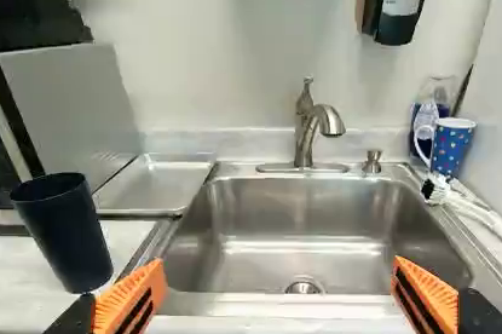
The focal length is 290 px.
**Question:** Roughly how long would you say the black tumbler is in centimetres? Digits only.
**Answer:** 18.1

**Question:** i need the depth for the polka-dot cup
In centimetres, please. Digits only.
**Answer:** 68.6

